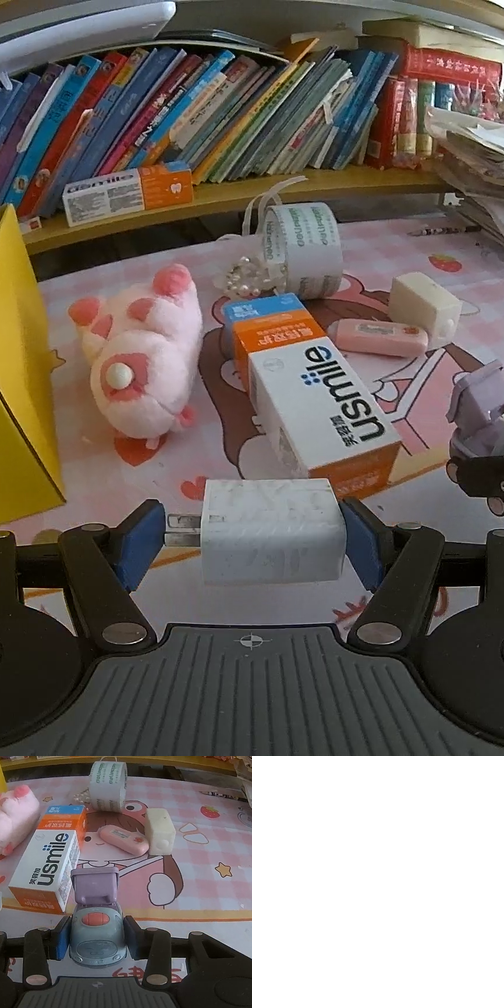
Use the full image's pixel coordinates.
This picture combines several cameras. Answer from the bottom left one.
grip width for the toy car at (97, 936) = 0.03 m
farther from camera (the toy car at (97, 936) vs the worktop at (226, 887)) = the worktop
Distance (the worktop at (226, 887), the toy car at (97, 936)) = 0.19 m
